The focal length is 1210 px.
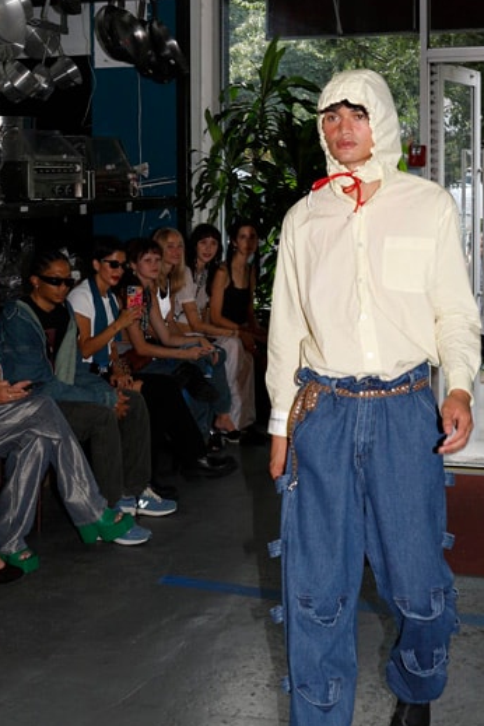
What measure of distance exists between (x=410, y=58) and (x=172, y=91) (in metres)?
1.43

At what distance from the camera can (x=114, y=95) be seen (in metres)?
7.19

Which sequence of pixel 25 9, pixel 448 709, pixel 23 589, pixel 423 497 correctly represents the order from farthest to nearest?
pixel 25 9
pixel 23 589
pixel 448 709
pixel 423 497

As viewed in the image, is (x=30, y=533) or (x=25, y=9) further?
(x=25, y=9)

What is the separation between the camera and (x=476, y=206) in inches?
282

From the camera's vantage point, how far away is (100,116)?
23.7 ft

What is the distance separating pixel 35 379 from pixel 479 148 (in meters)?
3.61

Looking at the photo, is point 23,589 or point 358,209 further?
point 23,589

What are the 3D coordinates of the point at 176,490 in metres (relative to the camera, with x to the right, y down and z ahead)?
(-0.30, 0.57, 5.67)

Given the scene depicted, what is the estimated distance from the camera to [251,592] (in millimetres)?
4266

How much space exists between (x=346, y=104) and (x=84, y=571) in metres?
2.38

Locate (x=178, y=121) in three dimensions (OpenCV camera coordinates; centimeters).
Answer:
(-38, -142, 704)

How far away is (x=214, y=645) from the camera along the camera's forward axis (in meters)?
3.80

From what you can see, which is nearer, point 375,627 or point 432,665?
point 432,665

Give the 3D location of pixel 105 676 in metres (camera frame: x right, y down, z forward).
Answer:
(-0.38, 0.88, 3.58)

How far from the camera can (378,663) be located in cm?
366

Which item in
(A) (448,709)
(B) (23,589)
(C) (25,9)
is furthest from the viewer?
(C) (25,9)

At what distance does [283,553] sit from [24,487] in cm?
192

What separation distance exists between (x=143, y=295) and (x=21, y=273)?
892 millimetres

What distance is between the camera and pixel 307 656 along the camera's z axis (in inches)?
103

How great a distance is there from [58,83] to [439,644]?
449cm

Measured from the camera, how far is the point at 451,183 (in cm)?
689

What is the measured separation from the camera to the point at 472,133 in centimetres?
710
